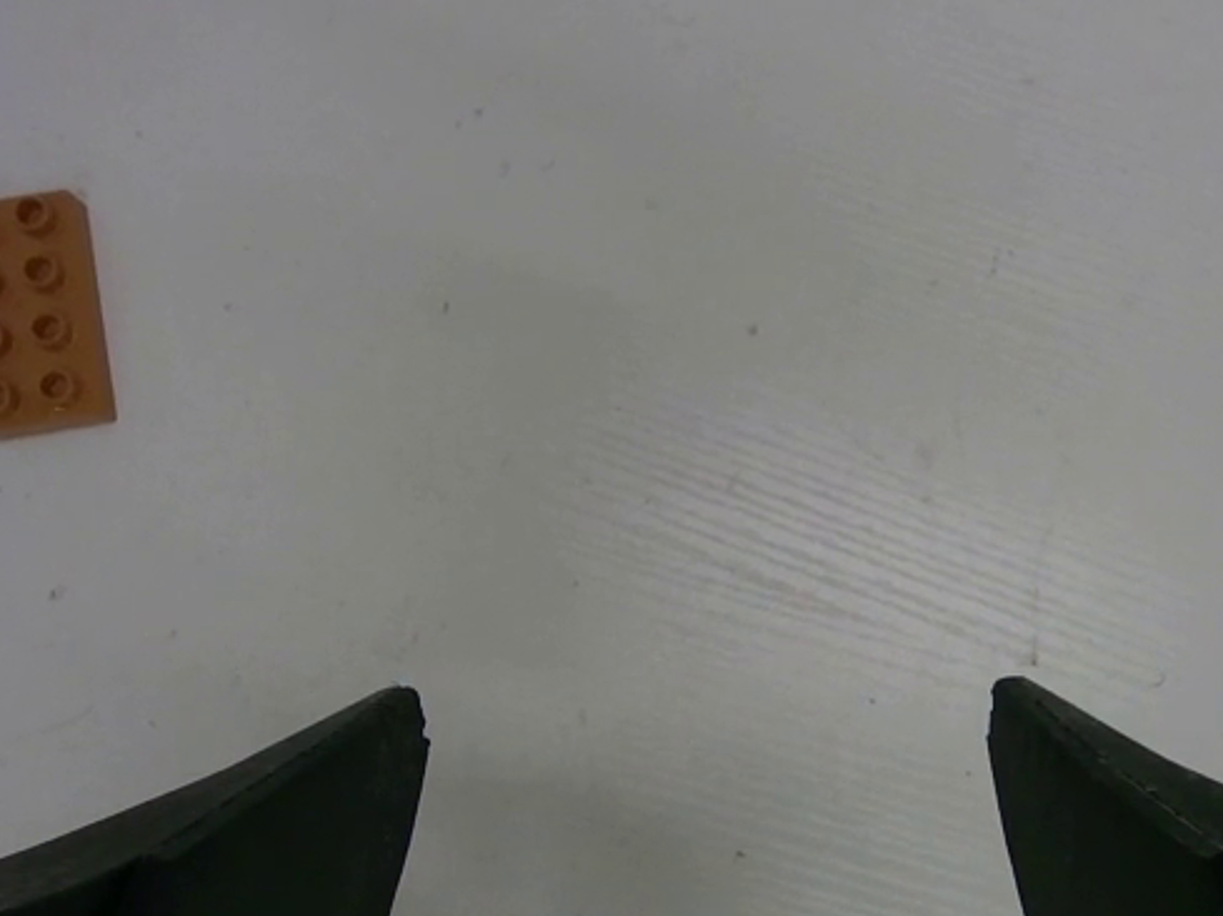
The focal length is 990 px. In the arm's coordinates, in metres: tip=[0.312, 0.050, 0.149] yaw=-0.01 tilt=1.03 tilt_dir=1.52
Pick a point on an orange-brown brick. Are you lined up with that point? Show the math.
Orange-brown brick: pixel (21, 251)
Spot straight below the gripper: (690, 719)
Gap right in the image ≈ -0.180 m
Gap up in the image ≈ 0.125 m
Image right, in the arm's axes = (cos(yaw), sin(yaw)) = (cos(-0.01), sin(-0.01)) = (1.000, -0.010)
Image up, in the arm's axes = (-sin(yaw), cos(yaw)) = (0.010, 1.000)
Move = gap right × image right + gap up × image up = -0.180 × (1.000, -0.010) + 0.125 × (0.010, 1.000) = (-0.179, 0.127) m
Goal = tip + move = (0.312, 0.050) + (-0.179, 0.127) = (0.133, 0.177) m
Distance to move = √((-0.179)² + 0.127²) = 0.219 m
Lined up (within 0.02 m)? 0.219 ≥ 0.02, so no
